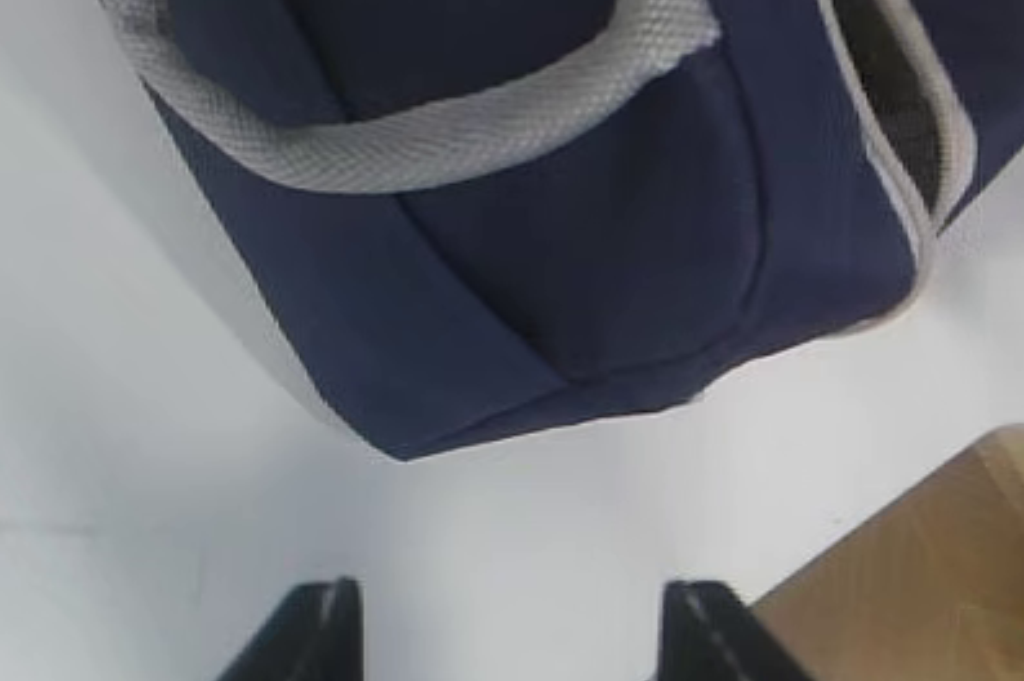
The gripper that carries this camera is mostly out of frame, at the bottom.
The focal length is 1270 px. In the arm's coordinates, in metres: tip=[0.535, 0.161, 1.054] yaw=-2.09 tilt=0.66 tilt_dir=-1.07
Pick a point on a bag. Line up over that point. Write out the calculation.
Bag: at (584, 86)
Where the gripper would land: (145, 601)
Offset right in the picture: about 0.042 m
Offset up in the picture: about 0.091 m
Picture right, in the arm's axes = (cos(yaw), sin(yaw)) = (cos(-2.09), sin(-2.09)) = (-0.496, -0.868)
Picture up, in the arm's axes = (-sin(yaw), cos(yaw)) = (0.868, -0.496)
Move = offset right * picture right + offset up * picture up = 0.042 * (-0.496, -0.868) + 0.091 * (0.868, -0.496) = (0.058, -0.082) m
New position = tip + move = (0.535, 0.161) + (0.058, -0.082) = (0.593, 0.079) m
Length of the move = sqrt(0.058^2 + (-0.082)^2) = 0.100 m
Lined up to begin with (within 0.02 m)? 0.100 >= 0.02, so no
